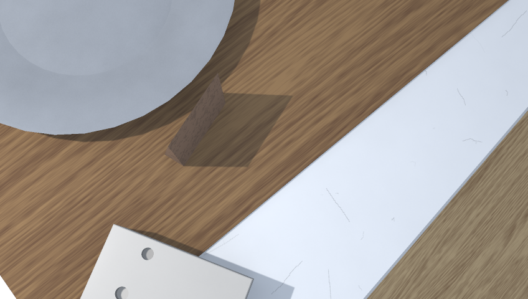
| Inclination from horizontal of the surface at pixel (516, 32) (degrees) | 0° |
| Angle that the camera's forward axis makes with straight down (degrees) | 13° |
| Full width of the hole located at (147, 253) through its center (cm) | 0.8 cm |
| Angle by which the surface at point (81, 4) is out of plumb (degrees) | 90° |
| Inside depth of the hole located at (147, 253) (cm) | 0.3 cm |
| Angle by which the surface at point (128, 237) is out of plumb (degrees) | 90° |
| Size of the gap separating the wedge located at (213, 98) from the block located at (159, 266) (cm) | 5.3 cm |
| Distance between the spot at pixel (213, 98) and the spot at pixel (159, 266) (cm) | 11.1 cm |
